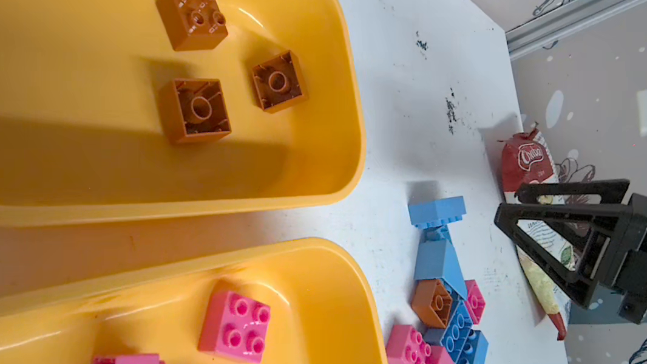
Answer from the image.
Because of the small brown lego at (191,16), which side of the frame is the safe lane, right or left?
right
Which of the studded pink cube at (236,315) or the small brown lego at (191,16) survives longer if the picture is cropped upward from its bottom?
the small brown lego
